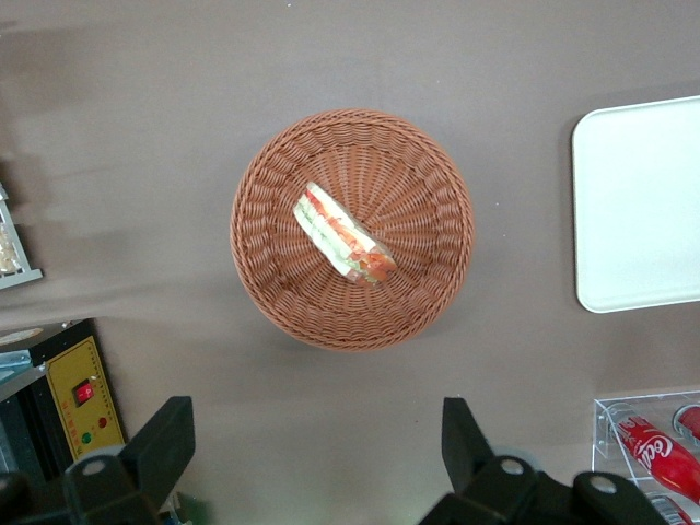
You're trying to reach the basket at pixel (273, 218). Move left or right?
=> left
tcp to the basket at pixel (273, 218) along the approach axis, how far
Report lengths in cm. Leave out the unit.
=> 40.5
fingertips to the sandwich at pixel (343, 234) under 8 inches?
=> no
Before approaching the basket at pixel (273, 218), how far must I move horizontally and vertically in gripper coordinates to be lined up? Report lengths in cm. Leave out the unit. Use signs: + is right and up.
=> [-8.9, 5.1]
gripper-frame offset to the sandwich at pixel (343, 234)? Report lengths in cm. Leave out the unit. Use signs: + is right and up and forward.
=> [0.4, 3.8, 31.1]
